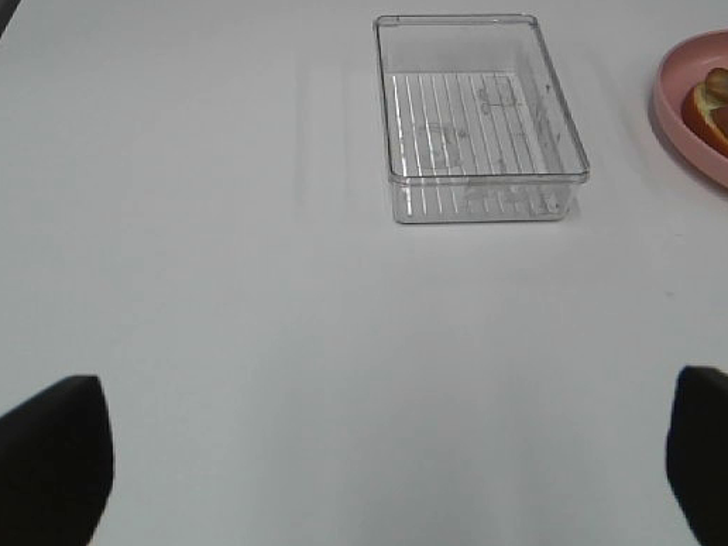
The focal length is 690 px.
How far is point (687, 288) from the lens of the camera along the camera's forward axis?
448 mm

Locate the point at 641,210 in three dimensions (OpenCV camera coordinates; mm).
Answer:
(197, -44, 490)

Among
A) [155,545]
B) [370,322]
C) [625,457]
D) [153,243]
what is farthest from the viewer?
[153,243]

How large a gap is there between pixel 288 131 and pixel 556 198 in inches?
8.22

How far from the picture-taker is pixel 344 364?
411 millimetres

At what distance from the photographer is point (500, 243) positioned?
1.540ft

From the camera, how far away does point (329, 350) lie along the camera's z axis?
41.7cm

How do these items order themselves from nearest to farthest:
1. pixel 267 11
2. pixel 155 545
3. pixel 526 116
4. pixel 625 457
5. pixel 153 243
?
pixel 155 545 → pixel 625 457 → pixel 153 243 → pixel 526 116 → pixel 267 11

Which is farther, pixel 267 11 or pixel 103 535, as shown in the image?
pixel 267 11

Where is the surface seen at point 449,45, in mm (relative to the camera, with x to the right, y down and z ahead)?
(71, -189, 571)

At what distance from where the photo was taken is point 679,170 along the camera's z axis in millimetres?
515

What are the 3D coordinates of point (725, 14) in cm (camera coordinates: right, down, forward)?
(34.3, -24.4, 64.2)

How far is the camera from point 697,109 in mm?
523

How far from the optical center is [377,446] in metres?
0.38

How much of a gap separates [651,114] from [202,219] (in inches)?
14.27

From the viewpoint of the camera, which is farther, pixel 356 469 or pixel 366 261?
pixel 366 261

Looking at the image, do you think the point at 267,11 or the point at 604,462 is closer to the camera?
the point at 604,462

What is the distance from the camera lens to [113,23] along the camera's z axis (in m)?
0.62

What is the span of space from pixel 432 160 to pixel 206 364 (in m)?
0.23

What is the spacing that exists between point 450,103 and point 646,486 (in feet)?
1.07

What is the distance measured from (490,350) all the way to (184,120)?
0.30 m

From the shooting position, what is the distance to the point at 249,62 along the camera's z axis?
0.59m

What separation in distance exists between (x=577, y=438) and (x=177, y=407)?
0.22 metres
